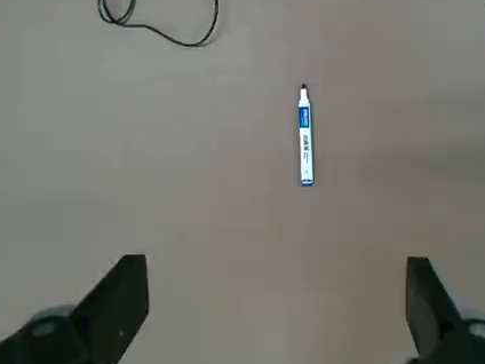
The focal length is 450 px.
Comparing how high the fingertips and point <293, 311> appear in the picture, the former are higher.
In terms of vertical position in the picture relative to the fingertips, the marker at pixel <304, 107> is further up.
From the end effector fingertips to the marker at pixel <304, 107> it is 44.0 cm.
